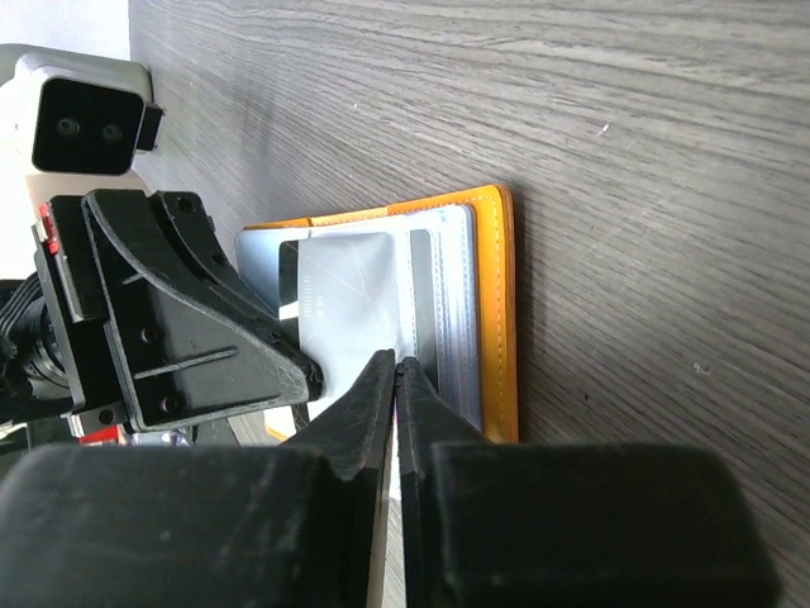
Operator: Where is the tan-orange bifold card holder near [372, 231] left-right relative to the gripper fingers, and how far?
Robot: left 0.8 cm
Operator: Question for the scene: gripper goes 8 cm ahead in its facing direction — is the tan-orange bifold card holder still beyond it?
Robot: nope
